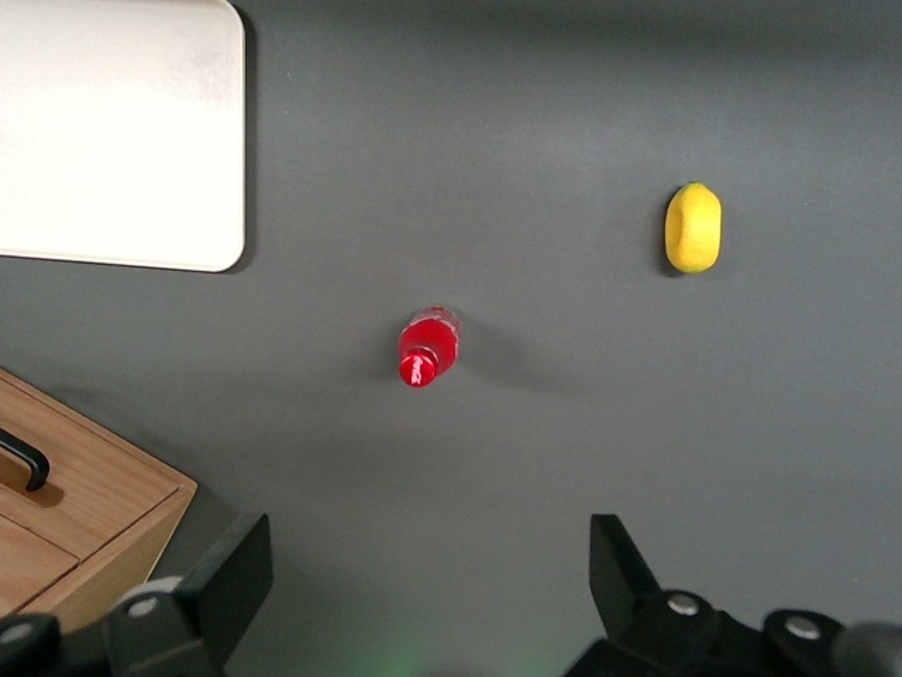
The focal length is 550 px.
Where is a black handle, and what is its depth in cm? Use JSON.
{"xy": [10, 443], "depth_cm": 49.1}
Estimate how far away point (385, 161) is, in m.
0.559
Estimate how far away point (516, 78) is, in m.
0.539
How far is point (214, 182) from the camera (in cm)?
56.9
